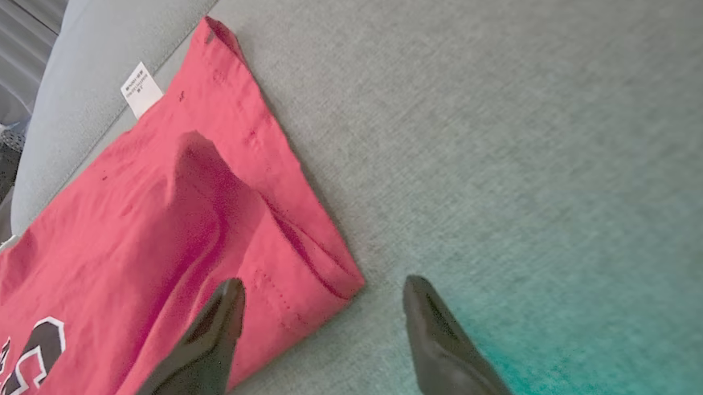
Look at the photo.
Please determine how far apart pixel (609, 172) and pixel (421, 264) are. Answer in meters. 0.049 m
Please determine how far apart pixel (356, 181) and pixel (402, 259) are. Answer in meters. 0.034 m
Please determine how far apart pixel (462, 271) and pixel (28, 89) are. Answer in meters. 3.698 m
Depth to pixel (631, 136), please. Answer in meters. 0.099 m
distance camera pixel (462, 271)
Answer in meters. 0.104 m
